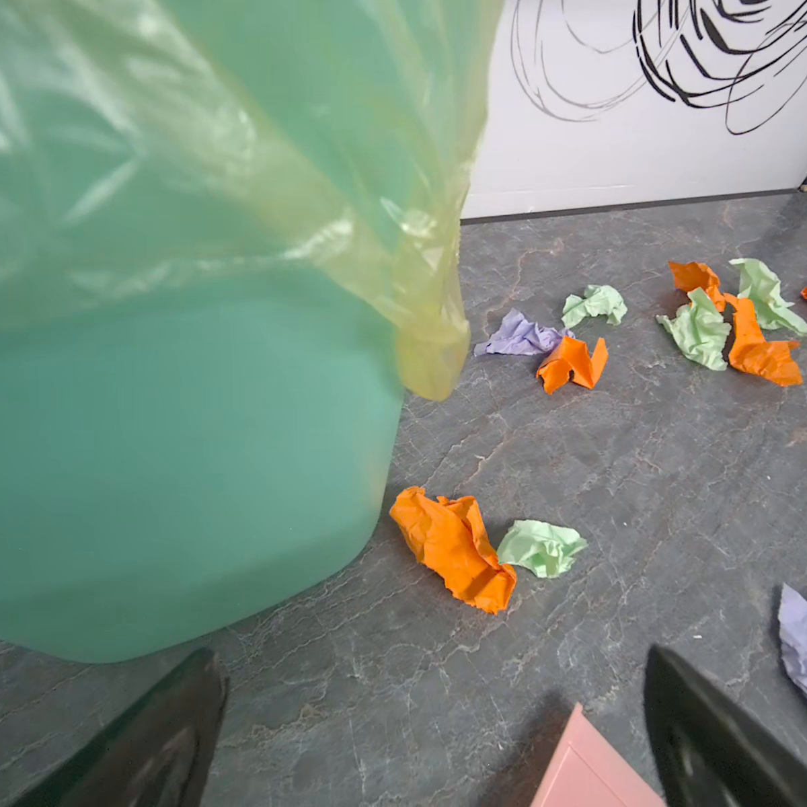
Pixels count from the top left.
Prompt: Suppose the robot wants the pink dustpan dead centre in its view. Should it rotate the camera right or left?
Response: right

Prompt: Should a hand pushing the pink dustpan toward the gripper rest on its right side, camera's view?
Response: yes

